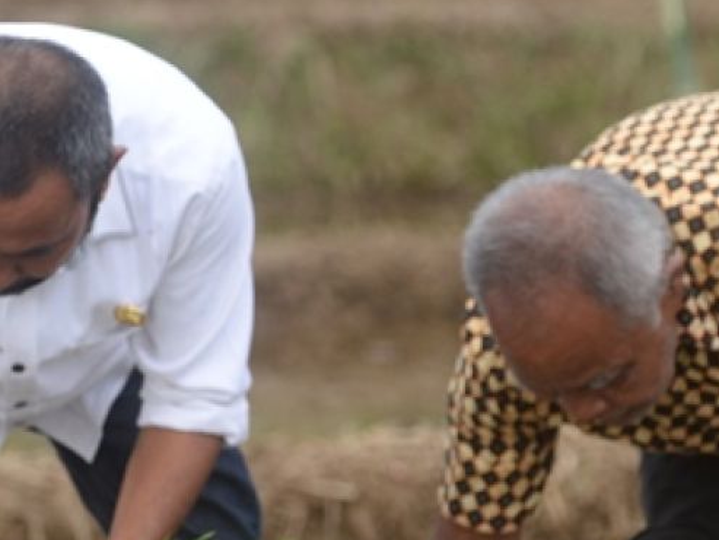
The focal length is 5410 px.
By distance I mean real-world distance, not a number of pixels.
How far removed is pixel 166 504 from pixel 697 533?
1.20 meters

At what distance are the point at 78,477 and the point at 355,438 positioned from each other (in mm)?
5649

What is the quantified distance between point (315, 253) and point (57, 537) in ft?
24.5

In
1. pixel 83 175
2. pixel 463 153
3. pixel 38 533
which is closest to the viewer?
pixel 83 175

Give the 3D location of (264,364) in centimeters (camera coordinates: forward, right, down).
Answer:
(1908, -33, 33)

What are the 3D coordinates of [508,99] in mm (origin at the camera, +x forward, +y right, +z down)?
(23804, 654, -747)

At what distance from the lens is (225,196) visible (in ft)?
24.6

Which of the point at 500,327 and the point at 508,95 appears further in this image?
the point at 508,95

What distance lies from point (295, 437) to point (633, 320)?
8.31 m

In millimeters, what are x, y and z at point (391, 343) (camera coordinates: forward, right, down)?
(19717, 117, 268)

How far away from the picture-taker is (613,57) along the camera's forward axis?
24.0 meters

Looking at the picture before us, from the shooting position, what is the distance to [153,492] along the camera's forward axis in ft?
24.8

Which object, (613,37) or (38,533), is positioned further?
(613,37)

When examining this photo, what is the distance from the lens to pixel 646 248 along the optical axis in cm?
706

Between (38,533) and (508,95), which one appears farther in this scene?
(508,95)

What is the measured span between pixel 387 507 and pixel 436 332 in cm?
664

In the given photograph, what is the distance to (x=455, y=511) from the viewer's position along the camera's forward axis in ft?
26.2

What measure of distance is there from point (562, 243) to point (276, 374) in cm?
1168

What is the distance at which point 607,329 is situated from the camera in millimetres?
7011

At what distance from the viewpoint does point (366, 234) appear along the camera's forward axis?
21.7 metres

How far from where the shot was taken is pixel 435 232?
22.0 meters

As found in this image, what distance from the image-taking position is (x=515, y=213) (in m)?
7.04

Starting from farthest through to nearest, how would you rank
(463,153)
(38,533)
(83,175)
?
(463,153) > (38,533) > (83,175)
